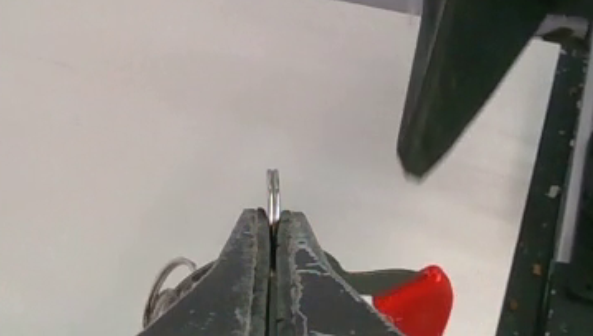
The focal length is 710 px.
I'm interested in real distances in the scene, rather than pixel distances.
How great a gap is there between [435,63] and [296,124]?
0.53 m

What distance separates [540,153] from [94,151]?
1.421ft

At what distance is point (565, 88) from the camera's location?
2.454ft

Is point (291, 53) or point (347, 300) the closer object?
point (347, 300)

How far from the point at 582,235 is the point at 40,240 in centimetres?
46.5

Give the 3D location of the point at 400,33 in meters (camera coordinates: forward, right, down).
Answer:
(0.819, 0.120, -0.155)

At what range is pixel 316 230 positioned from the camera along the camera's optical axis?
2.050 ft

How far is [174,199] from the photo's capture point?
652mm

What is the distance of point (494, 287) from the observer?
0.58 metres

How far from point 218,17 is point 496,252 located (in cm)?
44.0

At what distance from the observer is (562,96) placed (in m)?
0.74

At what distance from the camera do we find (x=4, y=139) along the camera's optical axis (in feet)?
2.34

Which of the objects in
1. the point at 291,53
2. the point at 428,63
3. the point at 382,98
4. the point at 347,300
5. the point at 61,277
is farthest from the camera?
the point at 291,53

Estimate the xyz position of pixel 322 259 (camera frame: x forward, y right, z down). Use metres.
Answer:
(0.116, 0.004, 0.015)

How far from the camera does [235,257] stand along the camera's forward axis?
0.375 feet

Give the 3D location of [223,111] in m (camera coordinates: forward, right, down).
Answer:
(0.735, -0.076, -0.059)

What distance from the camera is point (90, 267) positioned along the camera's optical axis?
1.975 ft

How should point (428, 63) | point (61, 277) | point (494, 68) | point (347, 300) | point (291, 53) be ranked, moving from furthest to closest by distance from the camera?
1. point (291, 53)
2. point (61, 277)
3. point (494, 68)
4. point (428, 63)
5. point (347, 300)

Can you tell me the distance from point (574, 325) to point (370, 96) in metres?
0.31

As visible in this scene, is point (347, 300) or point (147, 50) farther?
point (147, 50)

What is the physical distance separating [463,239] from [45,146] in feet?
1.35

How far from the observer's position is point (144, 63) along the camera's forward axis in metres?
0.79
